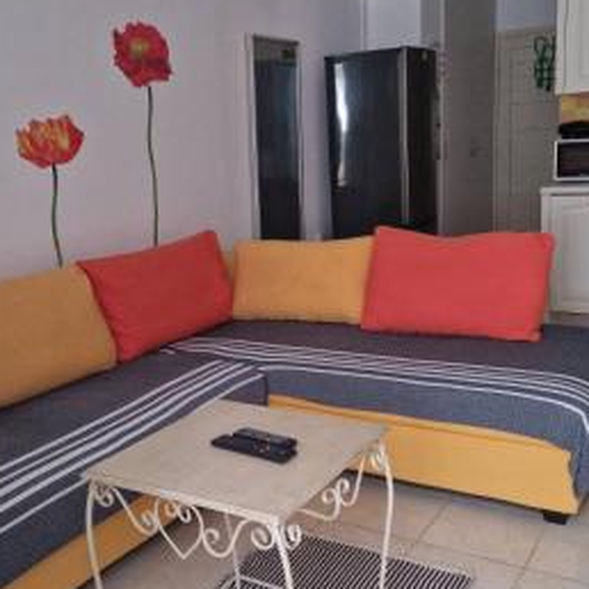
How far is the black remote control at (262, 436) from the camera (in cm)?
172.2
